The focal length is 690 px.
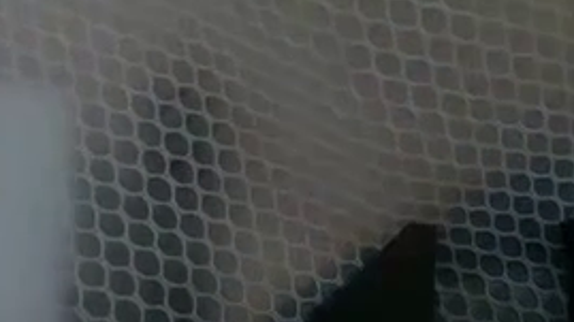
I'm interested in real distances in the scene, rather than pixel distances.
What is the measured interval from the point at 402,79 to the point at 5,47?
0.068 metres

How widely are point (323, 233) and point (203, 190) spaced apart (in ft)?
0.071

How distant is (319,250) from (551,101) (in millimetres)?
49

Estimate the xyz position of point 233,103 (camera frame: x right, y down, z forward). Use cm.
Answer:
(-0.9, -1.0, 12.6)

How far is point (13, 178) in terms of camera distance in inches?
4.79

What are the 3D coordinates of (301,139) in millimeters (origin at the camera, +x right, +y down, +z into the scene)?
(3, -4, 124)

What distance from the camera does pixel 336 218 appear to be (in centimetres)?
12.1

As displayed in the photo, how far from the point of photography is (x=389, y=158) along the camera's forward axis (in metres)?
0.121

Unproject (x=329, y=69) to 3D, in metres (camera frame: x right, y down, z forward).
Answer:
(0.008, -0.017, 0.124)

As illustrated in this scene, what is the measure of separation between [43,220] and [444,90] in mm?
70

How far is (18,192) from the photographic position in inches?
4.77

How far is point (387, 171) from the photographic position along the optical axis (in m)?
0.121

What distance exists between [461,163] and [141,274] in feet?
0.184

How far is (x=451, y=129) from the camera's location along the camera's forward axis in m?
0.120

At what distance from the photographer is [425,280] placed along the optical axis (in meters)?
0.086

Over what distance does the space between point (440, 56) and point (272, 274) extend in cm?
4.8

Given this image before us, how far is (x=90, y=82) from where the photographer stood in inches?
4.98

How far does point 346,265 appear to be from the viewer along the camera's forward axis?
0.118 metres
